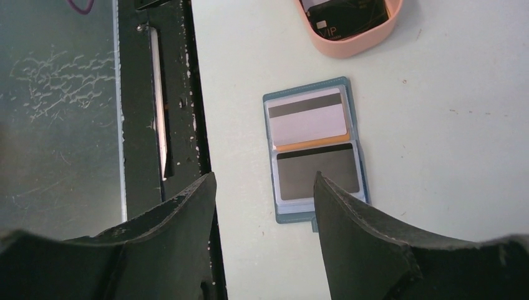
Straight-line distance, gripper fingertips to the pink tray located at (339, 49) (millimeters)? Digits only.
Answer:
215
